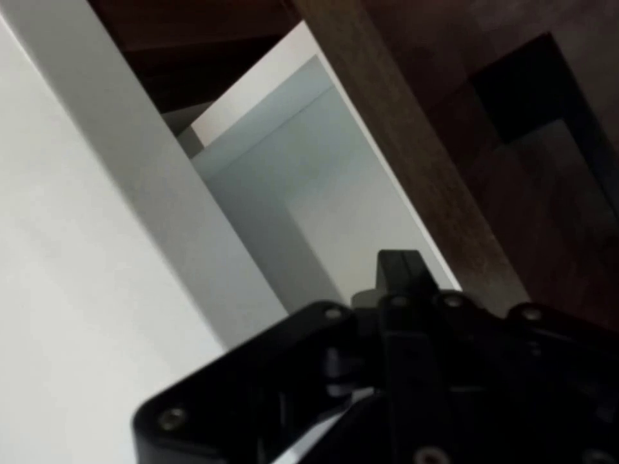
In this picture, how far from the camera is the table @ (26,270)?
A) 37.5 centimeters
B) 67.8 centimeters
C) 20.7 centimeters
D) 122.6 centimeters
C)
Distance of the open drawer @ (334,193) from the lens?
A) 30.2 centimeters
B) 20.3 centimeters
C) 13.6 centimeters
A)
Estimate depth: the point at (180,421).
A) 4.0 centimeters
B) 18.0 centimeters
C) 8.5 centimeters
C)
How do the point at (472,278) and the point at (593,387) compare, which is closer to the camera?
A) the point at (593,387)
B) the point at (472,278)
A)
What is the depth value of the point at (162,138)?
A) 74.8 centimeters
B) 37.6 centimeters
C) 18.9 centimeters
C)
